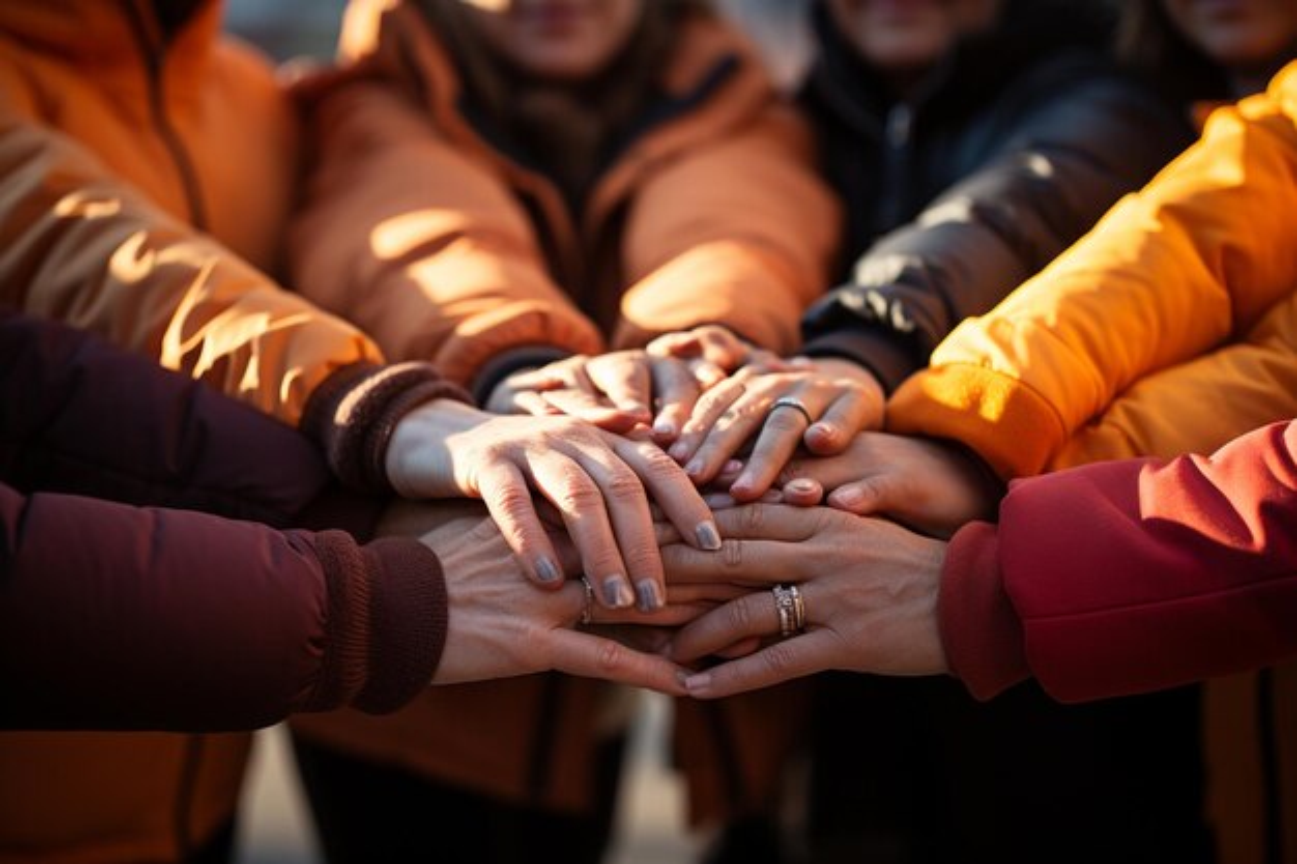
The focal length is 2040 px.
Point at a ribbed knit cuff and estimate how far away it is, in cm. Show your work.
Location: (981, 616)
Opposite edges: (966, 527), (991, 697)
Size in the image = √((991 - 966)² + (697 - 527)²) = 172 px
True size ≈ 8.8 cm
Depth = focal length × true size / size in the image = 2040 × 8.8 / 172 = 104.4 cm
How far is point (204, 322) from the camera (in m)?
1.17
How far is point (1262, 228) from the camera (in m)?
1.14
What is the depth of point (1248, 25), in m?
1.38
